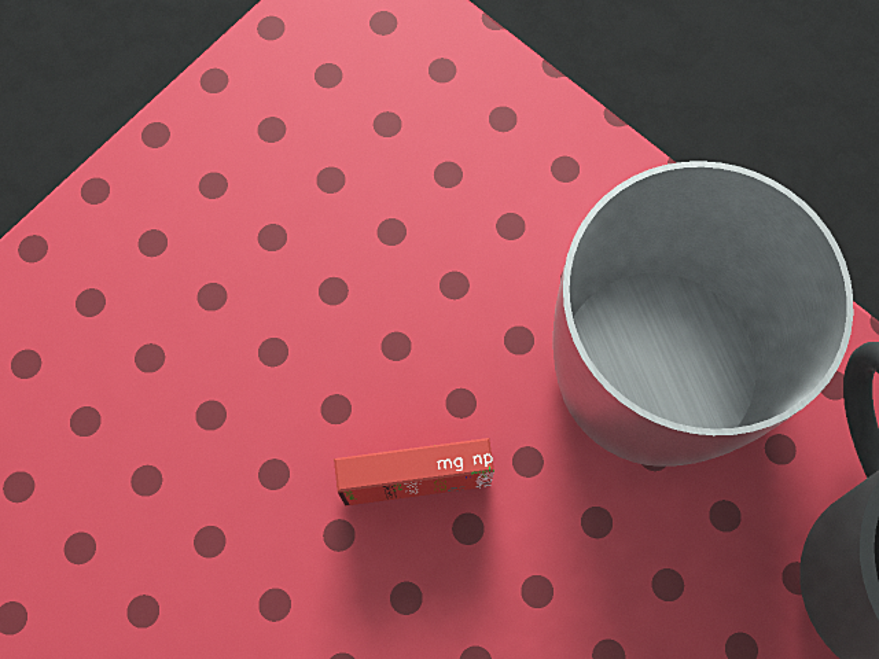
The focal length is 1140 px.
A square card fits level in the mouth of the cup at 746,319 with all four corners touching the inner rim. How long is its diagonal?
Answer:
approximately 87 mm
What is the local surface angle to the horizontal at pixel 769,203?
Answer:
approximately 90°
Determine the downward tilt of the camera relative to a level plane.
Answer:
approximately 73°
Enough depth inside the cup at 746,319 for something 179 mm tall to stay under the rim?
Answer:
no
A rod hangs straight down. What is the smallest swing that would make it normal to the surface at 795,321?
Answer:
approximately 86°
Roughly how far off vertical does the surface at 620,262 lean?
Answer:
approximately 8°
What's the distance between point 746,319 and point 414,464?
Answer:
approximately 144 mm
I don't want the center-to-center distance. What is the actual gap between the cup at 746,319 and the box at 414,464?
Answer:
approximately 32 mm
